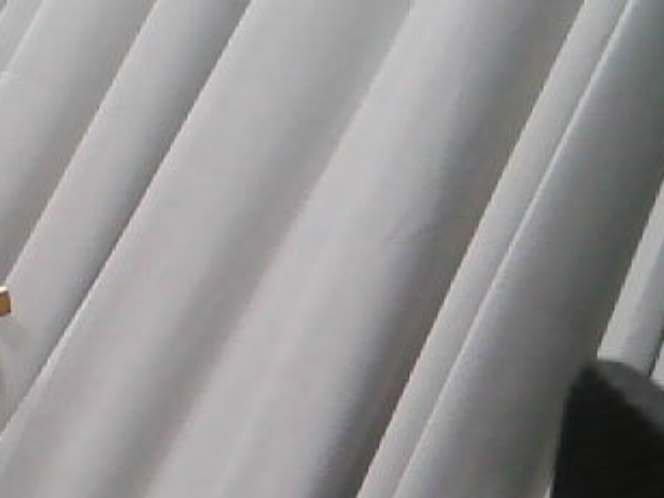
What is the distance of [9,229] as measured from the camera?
1.104 m

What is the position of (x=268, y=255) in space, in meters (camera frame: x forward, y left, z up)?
(0.915, 0.055, -0.006)

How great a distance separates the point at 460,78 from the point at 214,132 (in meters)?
0.240

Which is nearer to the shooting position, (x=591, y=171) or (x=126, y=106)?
(x=591, y=171)

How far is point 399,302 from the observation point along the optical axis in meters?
0.794

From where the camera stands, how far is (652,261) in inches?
25.92

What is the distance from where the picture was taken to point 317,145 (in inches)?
35.67

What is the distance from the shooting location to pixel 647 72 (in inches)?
28.10

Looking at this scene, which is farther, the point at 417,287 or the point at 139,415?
the point at 139,415

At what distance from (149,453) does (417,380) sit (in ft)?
0.926

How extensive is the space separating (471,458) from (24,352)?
471 millimetres

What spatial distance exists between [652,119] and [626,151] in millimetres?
27

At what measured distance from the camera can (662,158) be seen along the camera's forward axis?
723 millimetres

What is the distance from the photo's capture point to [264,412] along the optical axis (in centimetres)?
81.1

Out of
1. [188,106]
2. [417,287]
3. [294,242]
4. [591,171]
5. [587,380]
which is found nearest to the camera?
[587,380]

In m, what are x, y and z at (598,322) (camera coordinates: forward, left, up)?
(0.731, -0.173, -0.046)

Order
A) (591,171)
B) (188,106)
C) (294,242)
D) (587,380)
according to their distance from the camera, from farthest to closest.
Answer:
(188,106) → (294,242) → (591,171) → (587,380)

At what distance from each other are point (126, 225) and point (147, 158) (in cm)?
6.7

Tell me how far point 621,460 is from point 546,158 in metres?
0.648

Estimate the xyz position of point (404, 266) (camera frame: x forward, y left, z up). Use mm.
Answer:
(794, -52, -12)

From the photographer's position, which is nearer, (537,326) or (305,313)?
(537,326)

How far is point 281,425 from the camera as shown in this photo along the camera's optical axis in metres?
0.796

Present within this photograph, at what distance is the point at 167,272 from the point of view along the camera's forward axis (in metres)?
0.912
